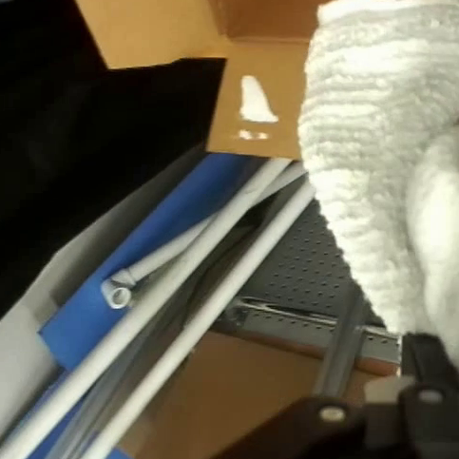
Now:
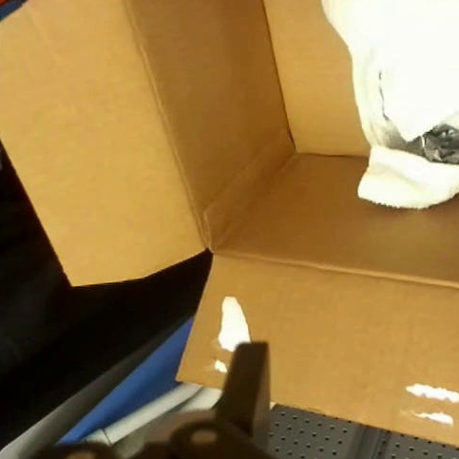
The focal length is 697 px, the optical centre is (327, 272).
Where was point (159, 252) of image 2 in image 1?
[182, 38]
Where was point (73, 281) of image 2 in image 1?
[109, 64]
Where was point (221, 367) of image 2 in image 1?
[246, 135]
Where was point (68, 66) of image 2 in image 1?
out of view
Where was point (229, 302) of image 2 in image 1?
[248, 80]
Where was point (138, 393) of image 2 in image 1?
[153, 236]
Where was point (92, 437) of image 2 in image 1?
[115, 276]
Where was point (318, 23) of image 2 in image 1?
out of view
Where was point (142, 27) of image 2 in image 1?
out of view
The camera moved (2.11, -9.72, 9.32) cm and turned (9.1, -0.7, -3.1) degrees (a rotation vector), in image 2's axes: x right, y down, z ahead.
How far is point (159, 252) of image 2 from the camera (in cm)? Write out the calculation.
Same point in image 1: (182, 38)
Lens distortion: small
With the camera's turn undone = (182, 38) rotated by (-9.1, 0.7, 3.1) degrees = (206, 149)
Parallax in y = 149 - 252 = -103 px
Pixels from centre = 149 - 272 = -123 px
Depth = (focal length · move down - pixels from centre · move ahead) / parallax = (697 · (-9.72) - (-123) · 9.32) / (-103) = (-6774.84 - (-1146.36)) / (-103) = -5628.48 / (-103) = 54.6 cm
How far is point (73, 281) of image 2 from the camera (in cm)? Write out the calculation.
Same point in image 1: (109, 64)
Lens distortion: small
With the camera's turn undone = (109, 64) rotated by (-9.1, 0.7, 3.1) degrees = (134, 170)
Parallax in y = 170 - 281 = -111 px
Pixels from centre = 170 - 272 = -102 px
Depth = (focal length · move down - pixels from centre · move ahead) / parallax = (697 · (-9.72) - (-102) · 9.32) / (-111) = (-6774.84 - (-950.64)) / (-111) = -5824.2 / (-111) = 52.5 cm
